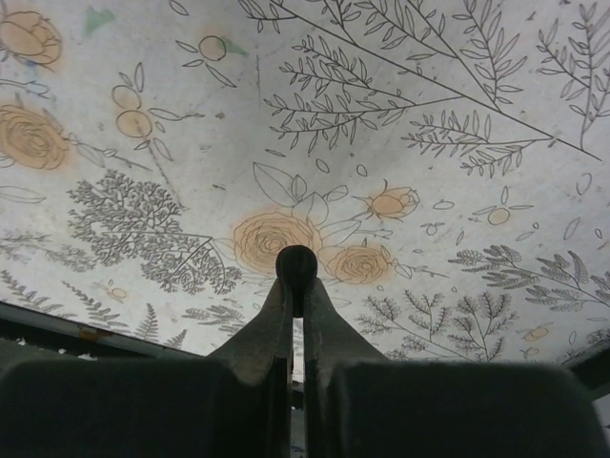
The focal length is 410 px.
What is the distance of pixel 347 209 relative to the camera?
17.5 centimetres

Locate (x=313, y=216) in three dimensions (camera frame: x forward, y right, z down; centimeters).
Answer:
(17.8, 0.3, -0.6)

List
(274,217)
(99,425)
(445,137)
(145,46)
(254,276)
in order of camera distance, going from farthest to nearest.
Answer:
(254,276)
(274,217)
(445,137)
(145,46)
(99,425)

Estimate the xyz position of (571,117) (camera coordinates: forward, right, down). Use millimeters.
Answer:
(146, 95, -39)

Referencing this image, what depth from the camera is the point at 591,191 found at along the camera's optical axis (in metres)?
0.167

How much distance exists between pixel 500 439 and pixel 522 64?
5.40 inches

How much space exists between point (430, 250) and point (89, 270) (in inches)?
6.53

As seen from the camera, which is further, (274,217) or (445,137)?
(274,217)

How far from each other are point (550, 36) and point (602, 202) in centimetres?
8.1

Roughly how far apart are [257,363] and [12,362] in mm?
268

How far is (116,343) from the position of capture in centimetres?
24.9

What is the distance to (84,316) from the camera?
0.746 ft

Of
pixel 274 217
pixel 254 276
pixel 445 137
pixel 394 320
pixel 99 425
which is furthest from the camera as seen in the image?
pixel 394 320

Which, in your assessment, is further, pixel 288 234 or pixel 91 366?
pixel 288 234

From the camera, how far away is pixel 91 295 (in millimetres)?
215

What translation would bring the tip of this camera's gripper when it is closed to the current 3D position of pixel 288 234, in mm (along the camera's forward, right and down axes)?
(36, -5, -18)

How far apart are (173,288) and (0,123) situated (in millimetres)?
103

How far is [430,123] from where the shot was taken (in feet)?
0.486

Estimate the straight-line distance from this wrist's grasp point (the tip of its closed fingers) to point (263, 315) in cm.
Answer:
4.7

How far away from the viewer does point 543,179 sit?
16.4 cm

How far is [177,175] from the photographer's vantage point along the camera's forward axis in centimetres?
16.4

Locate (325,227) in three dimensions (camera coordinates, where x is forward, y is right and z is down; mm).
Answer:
(182, 9, -1)

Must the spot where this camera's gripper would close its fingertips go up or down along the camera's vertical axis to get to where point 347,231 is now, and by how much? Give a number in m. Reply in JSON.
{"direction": "up", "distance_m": 0.019}

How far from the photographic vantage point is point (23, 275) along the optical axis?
205mm

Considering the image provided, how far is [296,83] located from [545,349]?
218 millimetres

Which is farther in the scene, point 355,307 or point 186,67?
point 355,307

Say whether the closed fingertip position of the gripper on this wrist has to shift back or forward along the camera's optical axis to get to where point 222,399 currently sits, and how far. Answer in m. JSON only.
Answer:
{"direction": "back", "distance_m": 0.116}
